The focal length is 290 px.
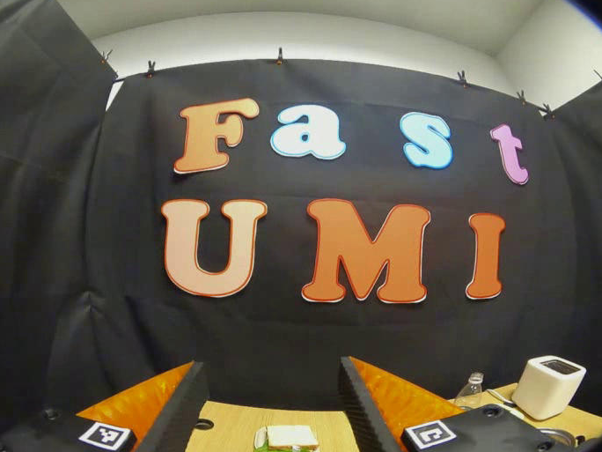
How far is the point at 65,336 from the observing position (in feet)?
1.548

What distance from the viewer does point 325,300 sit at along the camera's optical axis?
26.85 inches

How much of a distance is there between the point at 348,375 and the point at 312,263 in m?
0.590

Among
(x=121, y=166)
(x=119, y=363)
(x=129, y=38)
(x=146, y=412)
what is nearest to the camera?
(x=146, y=412)

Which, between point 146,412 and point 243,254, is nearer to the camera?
point 146,412

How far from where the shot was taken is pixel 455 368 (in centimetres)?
64.4

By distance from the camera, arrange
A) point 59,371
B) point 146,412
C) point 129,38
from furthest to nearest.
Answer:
1. point 129,38
2. point 59,371
3. point 146,412

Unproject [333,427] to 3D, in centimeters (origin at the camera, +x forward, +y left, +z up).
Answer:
(52.7, -10.1, -56.4)

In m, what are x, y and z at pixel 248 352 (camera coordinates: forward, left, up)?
(0.679, 0.133, -0.389)

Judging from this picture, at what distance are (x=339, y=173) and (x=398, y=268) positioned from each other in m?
0.329

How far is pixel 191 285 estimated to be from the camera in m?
0.711

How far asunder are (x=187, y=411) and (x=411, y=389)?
0.099 m

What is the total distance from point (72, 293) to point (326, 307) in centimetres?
67.7

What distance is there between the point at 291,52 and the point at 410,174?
976 millimetres

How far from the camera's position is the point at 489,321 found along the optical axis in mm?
666

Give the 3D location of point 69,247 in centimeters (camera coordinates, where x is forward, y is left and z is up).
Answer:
(56.4, 61.3, -5.9)

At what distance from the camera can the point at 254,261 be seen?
71.4 cm

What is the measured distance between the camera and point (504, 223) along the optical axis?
0.729 metres

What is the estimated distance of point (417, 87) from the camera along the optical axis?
0.860 metres

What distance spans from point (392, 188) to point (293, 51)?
1009 millimetres

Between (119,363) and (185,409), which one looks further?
(119,363)

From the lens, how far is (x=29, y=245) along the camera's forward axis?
0.426 metres
